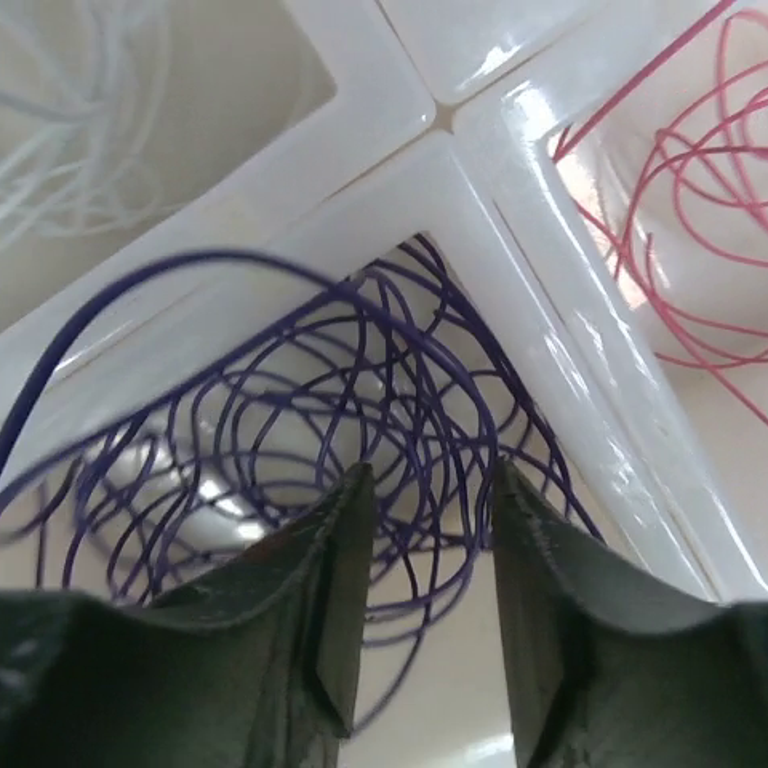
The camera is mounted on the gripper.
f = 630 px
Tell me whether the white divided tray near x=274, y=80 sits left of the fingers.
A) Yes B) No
A
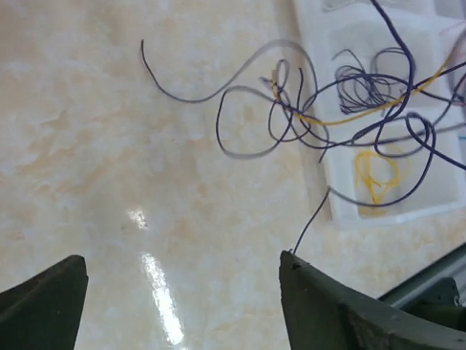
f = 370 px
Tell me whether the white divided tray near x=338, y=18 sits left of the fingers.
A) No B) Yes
A
